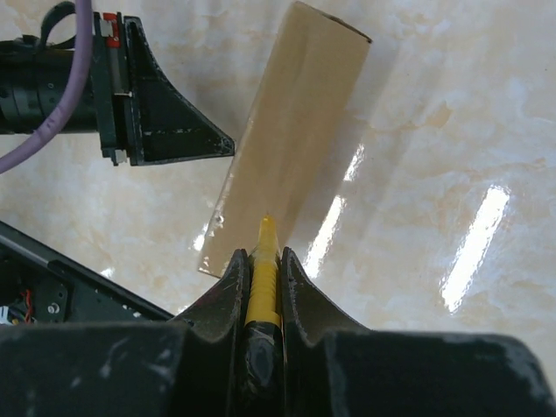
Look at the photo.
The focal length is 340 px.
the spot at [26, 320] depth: 45cm
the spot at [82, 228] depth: 41cm
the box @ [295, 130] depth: 21cm
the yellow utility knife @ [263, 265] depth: 12cm
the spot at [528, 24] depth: 24cm
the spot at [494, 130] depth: 26cm
